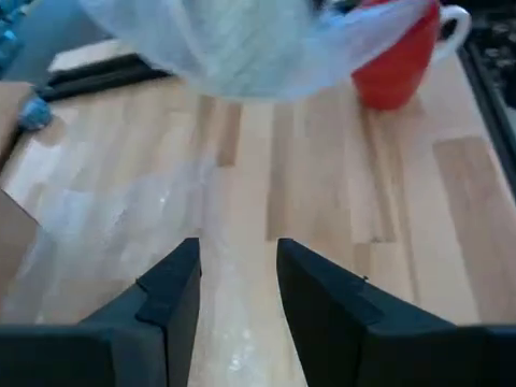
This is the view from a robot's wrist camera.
To get rid of the handle located at (461, 17) with a single half-width crop, which side should I cut away, left or right?
Options: right | left
right
If an object at the centre and the mug located at (387, 80) were listed from left to right, would the mug located at (387, 80) be listed after or before the centre object?
Options: after | before
after
When the handle located at (461, 17) is dragged toward the photo's centre, which side of it trails, left or right?
Options: right | left
right
